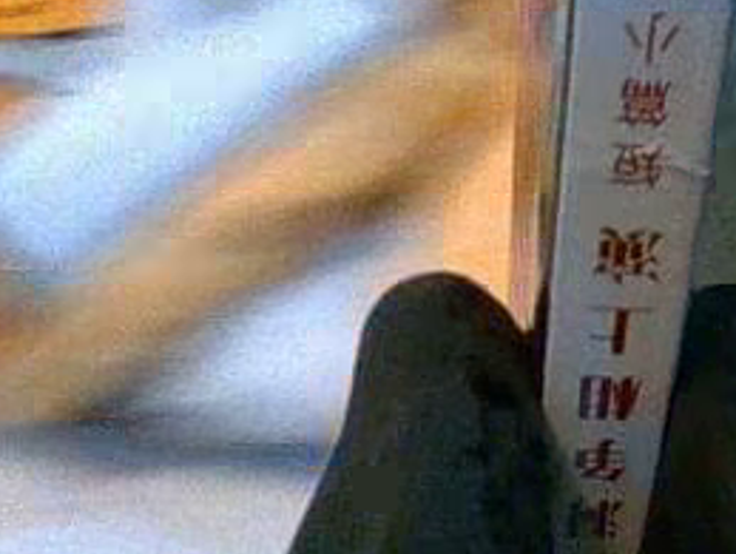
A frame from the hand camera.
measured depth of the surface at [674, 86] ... 0.06 m
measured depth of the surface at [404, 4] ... 0.31 m
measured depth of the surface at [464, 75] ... 0.31 m
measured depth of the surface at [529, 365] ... 0.08 m
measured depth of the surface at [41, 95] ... 0.41 m
